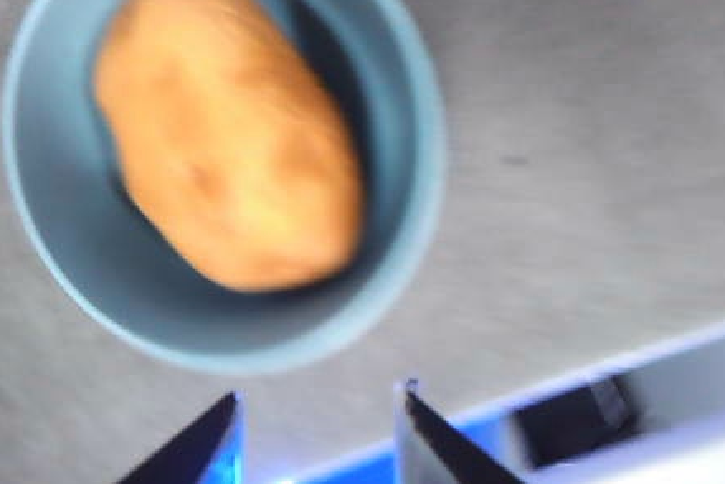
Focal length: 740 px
Which thirds line could the potato reach without crossing the centre of the frame: left or right?
Answer:
left
A card covers exactly one half of the image, left or right. Which half must it be if the potato is showing?
Answer:
right
